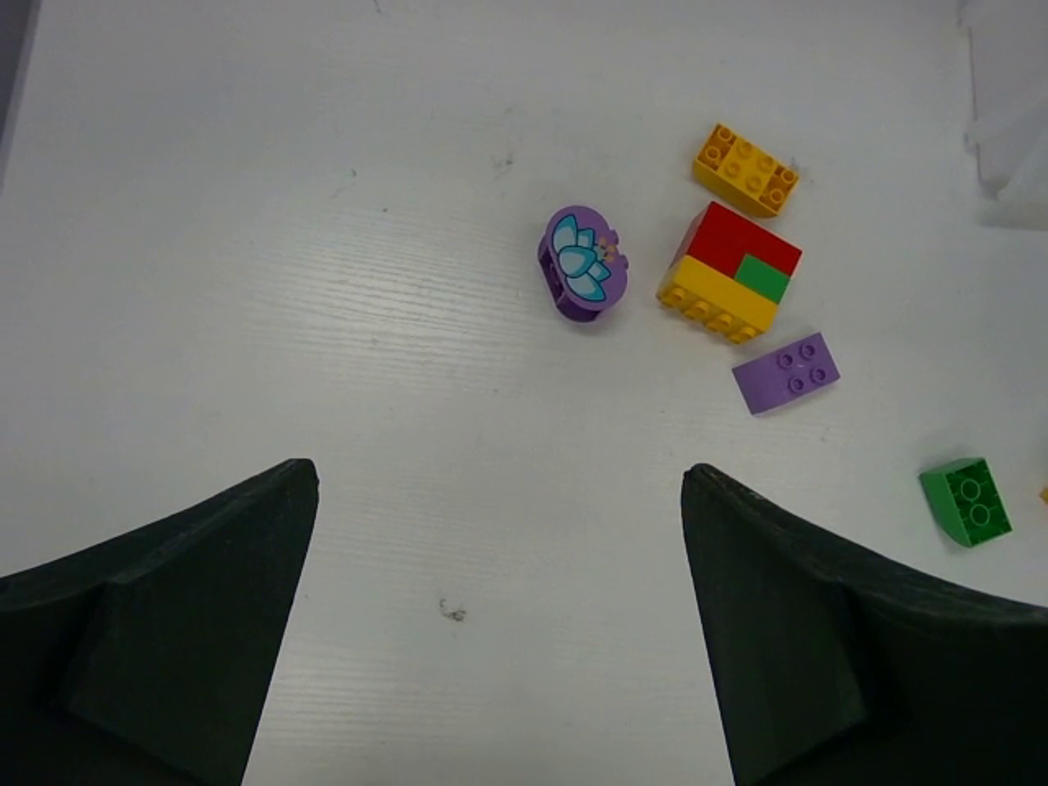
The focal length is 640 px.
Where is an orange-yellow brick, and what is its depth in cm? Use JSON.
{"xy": [696, 290], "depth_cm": 36.8}
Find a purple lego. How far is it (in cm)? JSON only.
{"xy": [798, 369], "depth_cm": 38.2}
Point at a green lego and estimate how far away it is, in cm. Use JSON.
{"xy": [962, 495], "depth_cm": 38.3}
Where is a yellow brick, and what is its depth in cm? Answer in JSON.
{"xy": [732, 167], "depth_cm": 39.3}
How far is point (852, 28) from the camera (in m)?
0.439
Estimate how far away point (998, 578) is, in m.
0.401
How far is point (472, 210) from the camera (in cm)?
39.0
